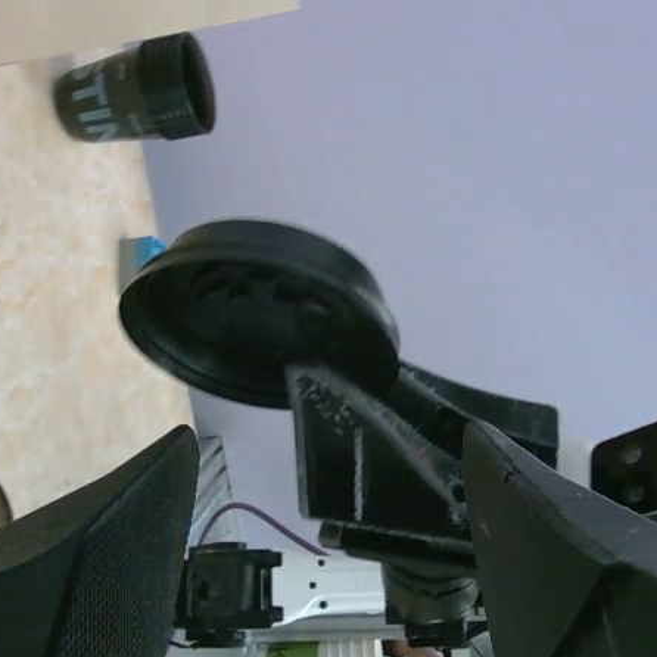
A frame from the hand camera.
### Figure out the distance from the fingertips to the black lid seen at (x=252, y=301).
~6.3 cm

